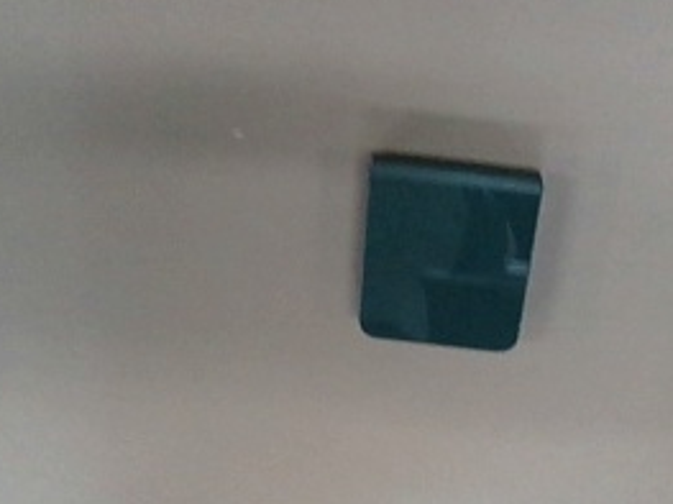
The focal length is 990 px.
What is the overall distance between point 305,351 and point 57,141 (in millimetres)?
145

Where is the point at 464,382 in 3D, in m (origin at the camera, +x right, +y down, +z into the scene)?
(0.060, 0.061, 0.462)

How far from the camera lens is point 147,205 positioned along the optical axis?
0.44 m

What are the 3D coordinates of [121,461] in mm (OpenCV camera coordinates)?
(-109, 107, 518)

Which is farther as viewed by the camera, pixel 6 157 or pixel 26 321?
pixel 26 321

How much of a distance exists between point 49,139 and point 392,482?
0.23m

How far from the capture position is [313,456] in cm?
49.7

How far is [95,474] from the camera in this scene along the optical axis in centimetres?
52.5

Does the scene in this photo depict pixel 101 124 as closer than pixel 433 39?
No

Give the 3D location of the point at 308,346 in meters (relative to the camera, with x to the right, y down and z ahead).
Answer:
(-0.012, 0.044, 0.466)

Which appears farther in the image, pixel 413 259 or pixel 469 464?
pixel 469 464

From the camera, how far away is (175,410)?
49.7 cm

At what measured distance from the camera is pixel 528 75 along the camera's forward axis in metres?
0.39

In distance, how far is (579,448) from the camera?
469mm

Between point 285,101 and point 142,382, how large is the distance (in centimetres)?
16.6

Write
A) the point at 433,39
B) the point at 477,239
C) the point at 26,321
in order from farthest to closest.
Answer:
the point at 26,321, the point at 477,239, the point at 433,39

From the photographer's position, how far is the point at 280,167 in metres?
0.42

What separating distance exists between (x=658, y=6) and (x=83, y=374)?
1.038 ft

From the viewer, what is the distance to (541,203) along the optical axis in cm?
41.2

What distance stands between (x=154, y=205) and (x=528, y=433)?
20.3 centimetres

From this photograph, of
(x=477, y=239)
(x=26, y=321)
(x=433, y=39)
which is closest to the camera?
(x=433, y=39)

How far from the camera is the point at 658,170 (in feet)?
1.30

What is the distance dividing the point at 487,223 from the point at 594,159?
5.1 centimetres
